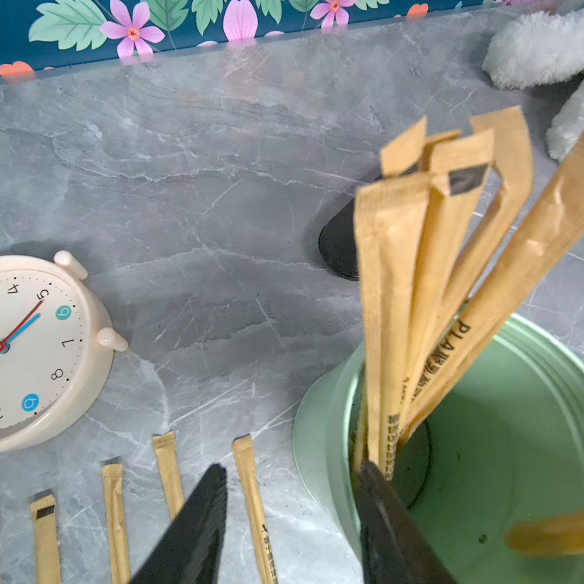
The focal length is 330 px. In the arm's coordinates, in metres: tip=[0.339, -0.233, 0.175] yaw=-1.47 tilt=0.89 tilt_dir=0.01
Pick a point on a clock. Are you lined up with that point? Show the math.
Clock: pixel (3, 345)
Going straight down, the gripper lands at: (276, 459)
Error right in the image ≈ -0.189 m
Error up in the image ≈ 0.068 m
Image right, in the arm's axes = (cos(yaw), sin(yaw)) = (cos(-1.47), sin(-1.47)) = (0.101, -0.995)
Image up, in the arm's axes = (-sin(yaw), cos(yaw)) = (0.995, 0.101)
Move = error right × image right + error up × image up = -0.189 × (0.101, -0.995) + 0.068 × (0.995, 0.101) = (0.049, 0.195) m
Goal = tip + move = (0.339, -0.233) + (0.049, 0.195) = (0.388, -0.038) m
Distance to move = √(0.049² + 0.195²) = 0.201 m
Lined up (within 0.02 m)? 0.201 ≥ 0.02, so no
